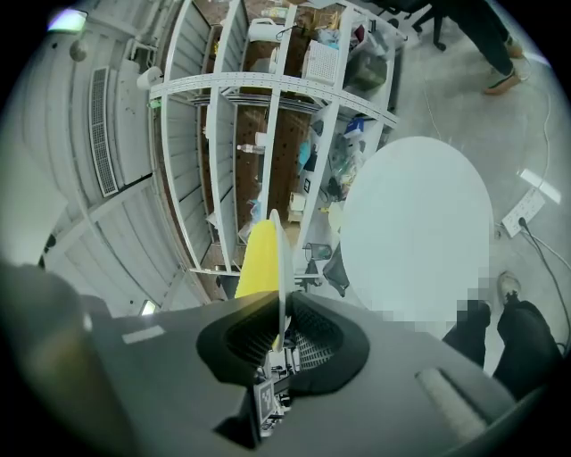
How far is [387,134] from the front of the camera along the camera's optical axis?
2.933 ft

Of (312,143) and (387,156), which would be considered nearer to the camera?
(387,156)

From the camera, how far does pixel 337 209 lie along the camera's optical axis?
1.11 metres

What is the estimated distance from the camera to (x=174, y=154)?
90.3cm

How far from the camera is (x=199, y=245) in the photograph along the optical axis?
1587 millimetres

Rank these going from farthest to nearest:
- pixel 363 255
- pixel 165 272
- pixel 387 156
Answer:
1. pixel 165 272
2. pixel 363 255
3. pixel 387 156

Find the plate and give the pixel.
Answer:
[279, 259]

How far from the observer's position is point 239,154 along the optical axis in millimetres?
1418

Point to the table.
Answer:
(420, 222)

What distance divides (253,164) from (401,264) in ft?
5.38

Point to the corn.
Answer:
[258,259]

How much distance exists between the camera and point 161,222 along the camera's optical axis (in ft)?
5.84

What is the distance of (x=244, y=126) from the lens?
4.102 feet

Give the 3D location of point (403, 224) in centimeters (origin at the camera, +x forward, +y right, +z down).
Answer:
(27.2, 28.2, -0.5)

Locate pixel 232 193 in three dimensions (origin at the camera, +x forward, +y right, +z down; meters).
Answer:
(1.589, -0.682, -0.411)

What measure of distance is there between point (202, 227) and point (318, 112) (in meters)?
1.88

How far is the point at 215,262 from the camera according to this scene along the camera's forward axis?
2.42m

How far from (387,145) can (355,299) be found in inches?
56.42

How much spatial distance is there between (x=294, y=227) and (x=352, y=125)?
1.16m
